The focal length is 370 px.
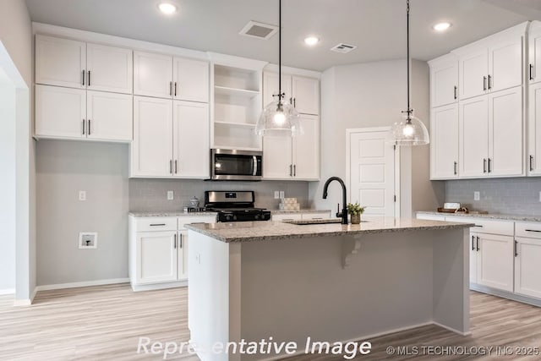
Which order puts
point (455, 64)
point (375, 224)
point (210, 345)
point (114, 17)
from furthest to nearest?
1. point (455, 64)
2. point (114, 17)
3. point (375, 224)
4. point (210, 345)

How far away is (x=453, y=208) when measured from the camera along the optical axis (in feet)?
15.1

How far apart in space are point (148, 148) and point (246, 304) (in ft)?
8.74

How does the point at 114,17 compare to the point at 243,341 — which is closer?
the point at 243,341

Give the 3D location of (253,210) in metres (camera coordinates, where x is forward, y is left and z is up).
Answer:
(4.70, 0.22, -0.38)

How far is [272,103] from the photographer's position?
9.29 feet

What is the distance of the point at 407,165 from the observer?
4852 millimetres

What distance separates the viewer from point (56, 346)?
8.89ft

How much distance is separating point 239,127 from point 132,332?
9.96 ft

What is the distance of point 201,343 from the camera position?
8.35 ft

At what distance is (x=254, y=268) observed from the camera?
96.3 inches

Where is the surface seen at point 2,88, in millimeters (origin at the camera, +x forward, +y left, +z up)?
(4180, 3028, 1043)

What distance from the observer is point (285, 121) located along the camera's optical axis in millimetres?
2785

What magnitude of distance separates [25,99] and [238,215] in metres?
2.54

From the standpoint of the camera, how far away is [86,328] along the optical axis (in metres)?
3.06

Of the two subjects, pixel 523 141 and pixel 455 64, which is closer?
pixel 523 141

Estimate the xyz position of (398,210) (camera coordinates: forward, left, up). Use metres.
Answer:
(4.84, -1.68, -0.39)

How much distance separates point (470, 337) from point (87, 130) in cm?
420

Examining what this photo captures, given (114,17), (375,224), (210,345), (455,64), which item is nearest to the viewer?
(210,345)

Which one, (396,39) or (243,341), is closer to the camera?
(243,341)

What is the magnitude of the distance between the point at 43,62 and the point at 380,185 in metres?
4.25

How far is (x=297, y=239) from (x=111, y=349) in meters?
1.55

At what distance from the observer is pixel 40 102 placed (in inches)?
155
